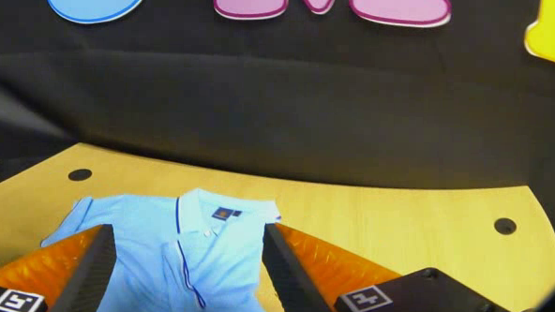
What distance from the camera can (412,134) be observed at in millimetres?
455

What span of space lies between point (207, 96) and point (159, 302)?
1.175 ft

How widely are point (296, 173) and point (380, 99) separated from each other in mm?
217

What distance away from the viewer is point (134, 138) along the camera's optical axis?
570 millimetres

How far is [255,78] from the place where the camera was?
0.431 m

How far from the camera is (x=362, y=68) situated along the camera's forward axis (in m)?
0.396

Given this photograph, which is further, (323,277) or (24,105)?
(24,105)

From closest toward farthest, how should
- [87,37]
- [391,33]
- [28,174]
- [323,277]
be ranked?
[323,277], [391,33], [87,37], [28,174]

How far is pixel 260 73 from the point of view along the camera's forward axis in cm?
42.4

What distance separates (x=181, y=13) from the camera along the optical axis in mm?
369

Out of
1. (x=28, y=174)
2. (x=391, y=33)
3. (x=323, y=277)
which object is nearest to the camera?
(x=323, y=277)

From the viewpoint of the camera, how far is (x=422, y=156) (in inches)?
18.86

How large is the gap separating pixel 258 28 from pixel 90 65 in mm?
330

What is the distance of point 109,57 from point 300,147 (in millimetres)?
382

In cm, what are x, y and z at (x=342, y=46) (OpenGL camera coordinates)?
(9.6, 16.0, -37.8)

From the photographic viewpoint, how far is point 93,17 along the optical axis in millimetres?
374

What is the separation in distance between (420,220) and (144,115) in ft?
1.786

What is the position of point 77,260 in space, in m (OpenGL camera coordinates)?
(-0.077, -0.055, -0.099)

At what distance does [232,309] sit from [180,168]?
0.366 m

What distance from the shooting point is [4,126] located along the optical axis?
0.515 meters

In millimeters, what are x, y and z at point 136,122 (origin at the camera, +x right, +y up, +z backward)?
(-274, 70, -536)

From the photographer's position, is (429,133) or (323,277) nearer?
(323,277)
